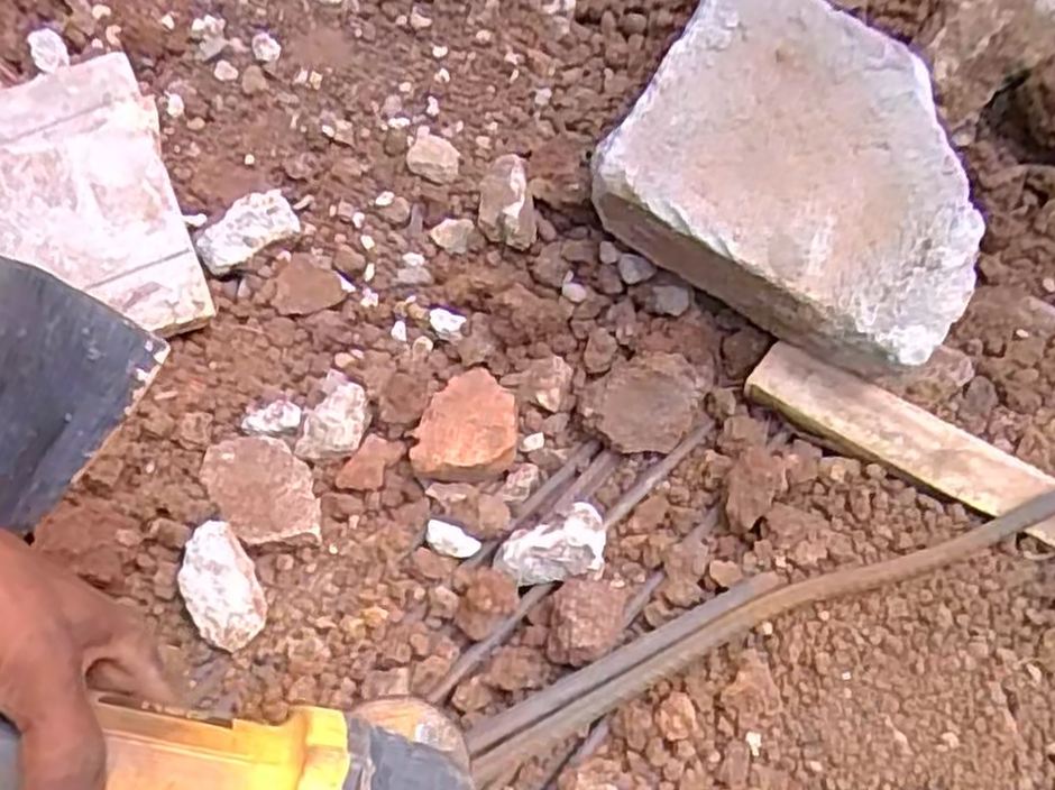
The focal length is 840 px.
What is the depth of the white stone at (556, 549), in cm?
57.1
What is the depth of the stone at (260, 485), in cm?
62.7
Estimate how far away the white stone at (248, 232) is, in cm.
69.4
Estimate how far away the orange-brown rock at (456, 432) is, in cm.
63.7
